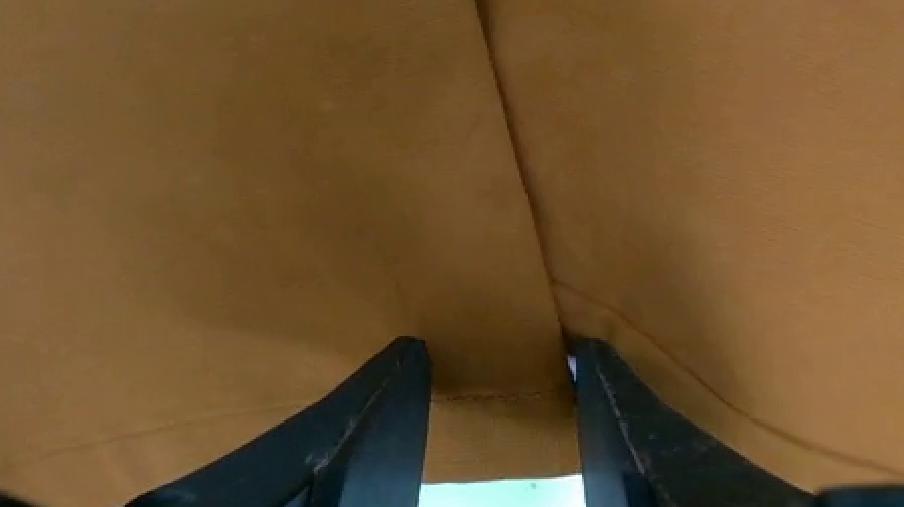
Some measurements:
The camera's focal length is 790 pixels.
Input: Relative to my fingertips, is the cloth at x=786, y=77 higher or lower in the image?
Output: higher
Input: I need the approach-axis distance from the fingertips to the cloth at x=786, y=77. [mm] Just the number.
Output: 17
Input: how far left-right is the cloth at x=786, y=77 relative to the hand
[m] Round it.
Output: 0.05 right
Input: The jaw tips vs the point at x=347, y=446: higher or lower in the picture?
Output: higher
